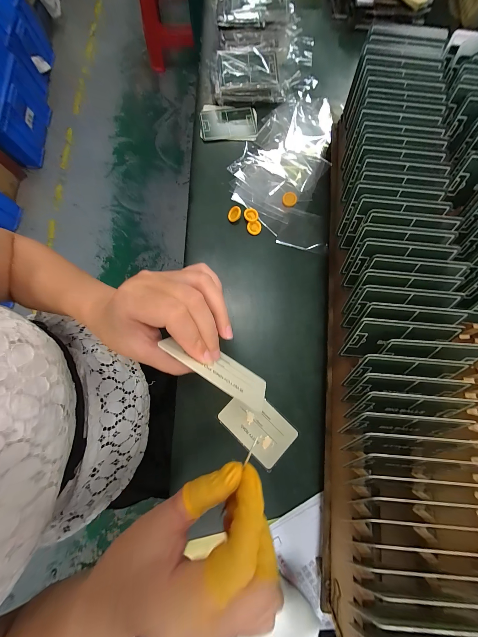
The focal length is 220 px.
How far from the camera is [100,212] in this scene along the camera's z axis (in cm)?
114.7

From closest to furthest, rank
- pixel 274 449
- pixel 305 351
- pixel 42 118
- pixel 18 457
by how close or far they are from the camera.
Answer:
pixel 18 457 < pixel 274 449 < pixel 305 351 < pixel 42 118

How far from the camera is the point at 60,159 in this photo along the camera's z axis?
3.936 feet

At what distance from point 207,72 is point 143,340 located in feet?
1.484

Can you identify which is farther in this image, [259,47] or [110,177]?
[110,177]

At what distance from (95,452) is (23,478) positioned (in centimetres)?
11.5

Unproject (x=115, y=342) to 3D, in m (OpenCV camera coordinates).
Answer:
(-0.104, 0.020, 0.184)

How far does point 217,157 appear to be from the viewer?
330mm

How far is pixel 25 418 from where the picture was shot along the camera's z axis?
0.609ft

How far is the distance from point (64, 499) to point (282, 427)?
0.306 metres

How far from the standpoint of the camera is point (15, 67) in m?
1.065

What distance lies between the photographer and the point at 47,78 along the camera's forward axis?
126.4 cm

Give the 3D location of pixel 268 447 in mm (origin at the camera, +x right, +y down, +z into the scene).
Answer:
(35, 152, 257)

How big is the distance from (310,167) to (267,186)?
68 millimetres

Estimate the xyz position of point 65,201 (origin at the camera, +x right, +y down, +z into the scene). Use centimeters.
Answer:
(-94.0, -63.3, 119.2)

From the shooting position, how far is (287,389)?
0.899 ft

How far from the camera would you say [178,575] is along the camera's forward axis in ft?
0.392

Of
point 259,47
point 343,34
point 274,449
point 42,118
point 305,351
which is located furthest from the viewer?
point 42,118

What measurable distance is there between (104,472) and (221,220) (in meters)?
0.393

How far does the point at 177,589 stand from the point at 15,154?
1762mm

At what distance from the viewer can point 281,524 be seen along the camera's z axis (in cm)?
24.2

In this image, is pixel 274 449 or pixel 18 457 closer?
pixel 18 457

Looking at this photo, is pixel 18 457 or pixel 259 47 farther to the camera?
pixel 259 47
